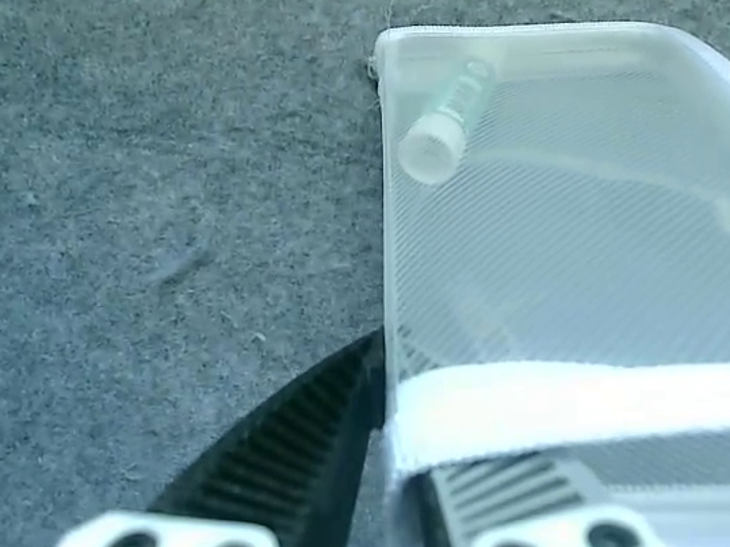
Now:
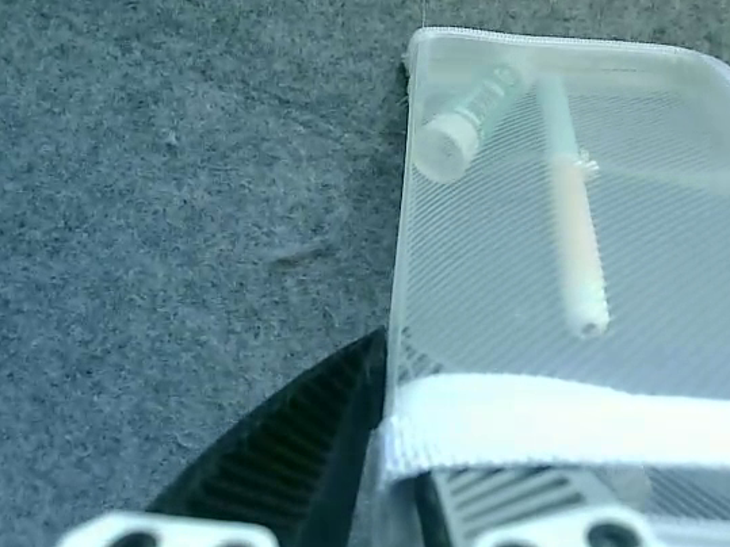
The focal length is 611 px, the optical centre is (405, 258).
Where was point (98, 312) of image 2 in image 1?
[16, 380]
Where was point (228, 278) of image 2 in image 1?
[124, 312]
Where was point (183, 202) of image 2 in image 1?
[60, 254]
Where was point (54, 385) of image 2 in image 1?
[0, 459]
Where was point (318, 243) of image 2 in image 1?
[193, 253]
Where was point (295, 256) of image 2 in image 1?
[178, 273]
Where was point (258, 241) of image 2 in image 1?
[139, 270]
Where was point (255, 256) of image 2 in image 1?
[141, 284]
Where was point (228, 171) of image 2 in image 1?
[92, 212]
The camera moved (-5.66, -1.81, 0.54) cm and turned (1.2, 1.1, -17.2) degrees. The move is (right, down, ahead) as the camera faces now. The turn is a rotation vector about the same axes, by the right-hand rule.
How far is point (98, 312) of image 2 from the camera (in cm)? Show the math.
Match in image 1: (16, 380)
Lens distortion: small
With the camera's turn undone = (16, 380) rotated by (-1.2, -1.1, 17.2) degrees = (-23, 270)
Disparity in x = -23 − 98 = -121 px
Pixels from centre = -23 − 405 = -428 px
Depth = (focal length × move right − pixels from centre × move ahead) / disparity = (611 × (-5.66) − (-428) × 0.54) / (-121) = (-3458.26 − (-231.12)) / (-121) = -3227.14 / (-121) = 26.7 cm
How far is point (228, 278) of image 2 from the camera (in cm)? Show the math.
Match in image 1: (124, 312)
Lens distortion: small
With the camera's turn undone = (124, 312) rotated by (-1.2, -1.1, 17.2) degrees = (104, 237)
Disparity in x = 104 − 228 = -124 px
Pixels from centre = 104 − 405 = -301 px
Depth = (focal length × move right − pixels from centre × move ahead) / disparity = (611 × (-5.66) − (-301) × 0.54) / (-124) = (-3458.26 − (-162.54)) / (-124) = -3295.72 / (-124) = 26.6 cm
